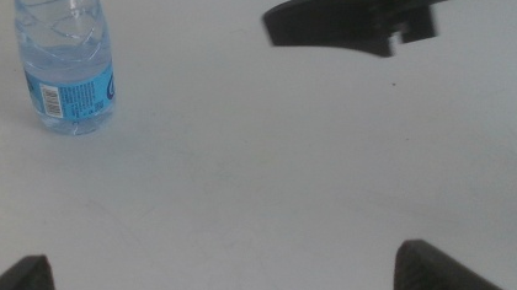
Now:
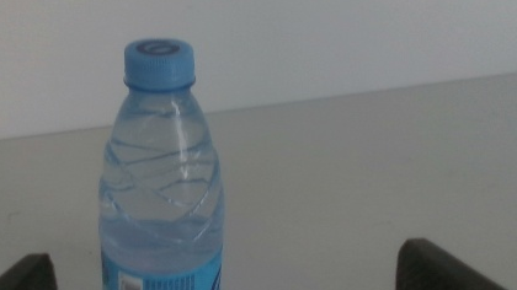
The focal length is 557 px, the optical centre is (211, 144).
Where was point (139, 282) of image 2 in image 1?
[55, 89]
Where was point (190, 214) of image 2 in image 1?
[83, 40]
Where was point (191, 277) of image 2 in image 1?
[91, 83]
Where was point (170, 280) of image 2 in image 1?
[76, 86]
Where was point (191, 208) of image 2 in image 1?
[83, 36]
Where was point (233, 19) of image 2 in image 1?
out of view
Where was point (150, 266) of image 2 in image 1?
[61, 77]
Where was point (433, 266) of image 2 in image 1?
on the gripper
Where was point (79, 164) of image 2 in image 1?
out of view
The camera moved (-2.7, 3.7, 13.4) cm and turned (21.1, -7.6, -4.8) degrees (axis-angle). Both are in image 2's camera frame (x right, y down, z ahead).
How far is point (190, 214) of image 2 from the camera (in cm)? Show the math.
Match in image 1: (83, 40)
Lens distortion: small
Corrected for the turn = (83, 40) rotated by (-21.1, 7.6, 4.8) degrees = (160, 240)
Shift in x = 160 - 190 = -30 px
Pixels from centre = 160 - 211 = -51 px
Depth = (focal length * move right - pixels from centre * move ahead) / shift = (557 * (-2.7) - (-51) * 13.4) / (-30) = (-1503.9 - (-683.4)) / (-30) = -820.5 / (-30) = 27.4 cm
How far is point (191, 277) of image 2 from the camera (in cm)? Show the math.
Match in image 1: (91, 83)
Lens distortion: small
Corrected for the turn = (91, 83) rotated by (-21.1, 7.6, 4.8) degrees = (162, 284)
Shift in x = 162 - 191 = -29 px
Pixels from centre = 162 - 211 = -49 px
Depth = (focal length * move right - pixels from centre * move ahead) / shift = (557 * (-2.7) - (-49) * 13.4) / (-29) = (-1503.9 - (-656.6)) / (-29) = -847.3 / (-29) = 29.2 cm
